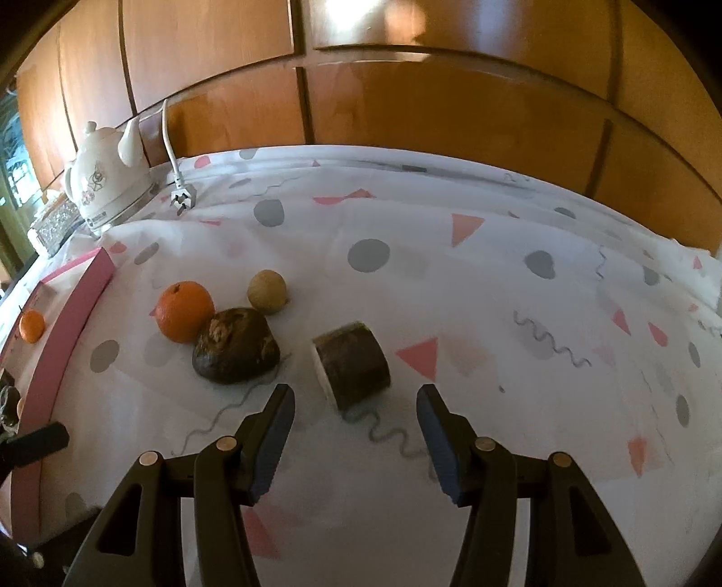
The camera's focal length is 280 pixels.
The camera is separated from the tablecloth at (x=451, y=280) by 0.18 m.
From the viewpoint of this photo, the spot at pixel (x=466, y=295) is 0.17 m away.
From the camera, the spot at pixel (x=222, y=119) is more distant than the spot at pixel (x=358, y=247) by 0.11 m.
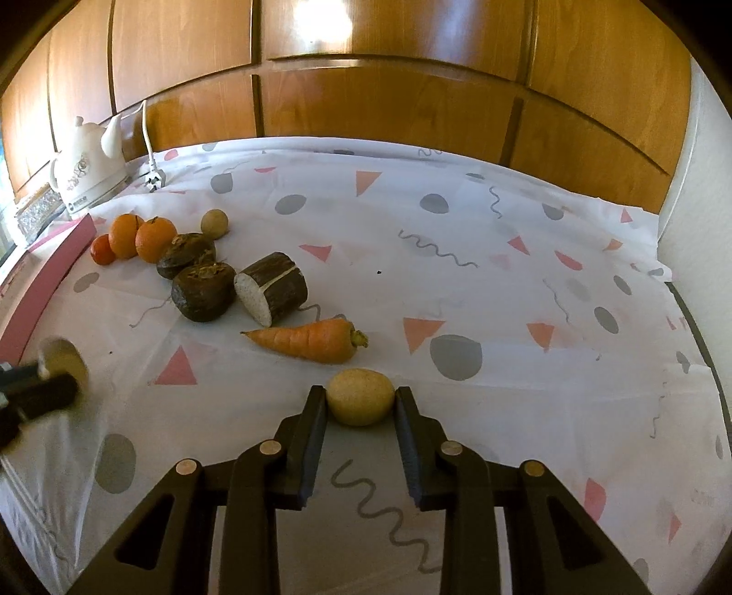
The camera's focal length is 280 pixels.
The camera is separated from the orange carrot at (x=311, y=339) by 0.13 m.
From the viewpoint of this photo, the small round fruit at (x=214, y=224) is 0.20 m away.
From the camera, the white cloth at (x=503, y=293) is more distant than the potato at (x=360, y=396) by 0.07 m.
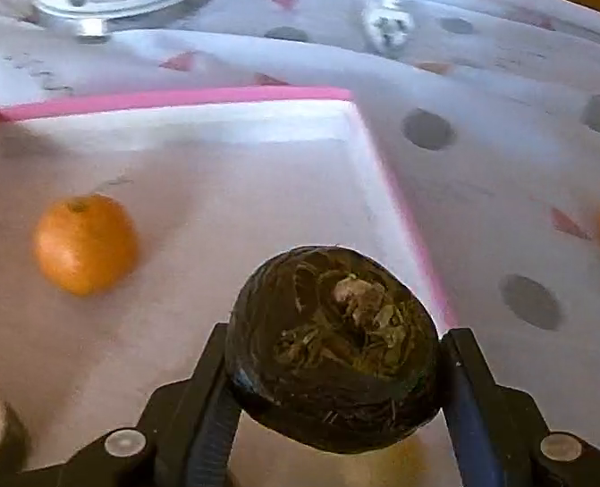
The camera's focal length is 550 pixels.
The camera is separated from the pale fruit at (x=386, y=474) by 0.15 m.
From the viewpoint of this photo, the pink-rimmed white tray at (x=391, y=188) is 0.22 m away.
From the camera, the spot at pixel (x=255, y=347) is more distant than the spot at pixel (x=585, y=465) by 0.03 m.
